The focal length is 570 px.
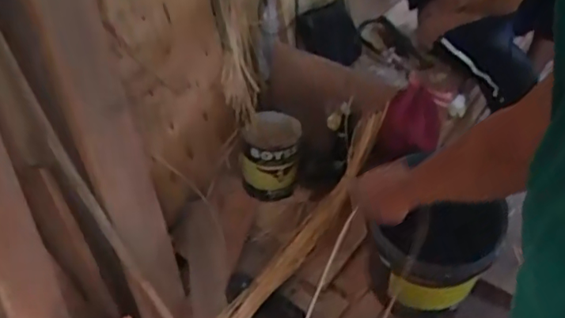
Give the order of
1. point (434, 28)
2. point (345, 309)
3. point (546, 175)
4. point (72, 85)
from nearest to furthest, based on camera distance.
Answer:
point (546, 175) < point (72, 85) < point (345, 309) < point (434, 28)

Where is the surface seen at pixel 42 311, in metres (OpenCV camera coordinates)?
(-0.454, 0.288, 1.070)

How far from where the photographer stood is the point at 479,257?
3.633 feet

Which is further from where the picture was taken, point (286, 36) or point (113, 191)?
point (286, 36)

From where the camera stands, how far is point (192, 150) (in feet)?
4.536

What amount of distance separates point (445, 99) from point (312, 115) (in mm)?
324

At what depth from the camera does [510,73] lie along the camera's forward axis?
156.5 centimetres

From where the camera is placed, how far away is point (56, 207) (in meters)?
1.058

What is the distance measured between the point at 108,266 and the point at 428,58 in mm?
961

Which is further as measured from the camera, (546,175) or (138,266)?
(138,266)

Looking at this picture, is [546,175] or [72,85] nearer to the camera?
[546,175]

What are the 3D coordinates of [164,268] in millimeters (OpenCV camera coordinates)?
(-255, 236, 1222)

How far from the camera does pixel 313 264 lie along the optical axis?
1.348 metres

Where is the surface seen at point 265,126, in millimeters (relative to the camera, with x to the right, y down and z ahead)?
(-42, -80, 1410)

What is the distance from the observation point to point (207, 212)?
1.375m

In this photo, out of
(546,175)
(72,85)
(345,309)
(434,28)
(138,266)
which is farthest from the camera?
(434,28)

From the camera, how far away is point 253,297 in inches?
51.68

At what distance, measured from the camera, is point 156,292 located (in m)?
1.205

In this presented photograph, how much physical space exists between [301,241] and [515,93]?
73.5 cm

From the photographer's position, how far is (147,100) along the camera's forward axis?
119.6cm

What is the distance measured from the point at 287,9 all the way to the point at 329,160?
0.397 meters

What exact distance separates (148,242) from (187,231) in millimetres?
158

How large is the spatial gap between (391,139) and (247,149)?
0.350 m
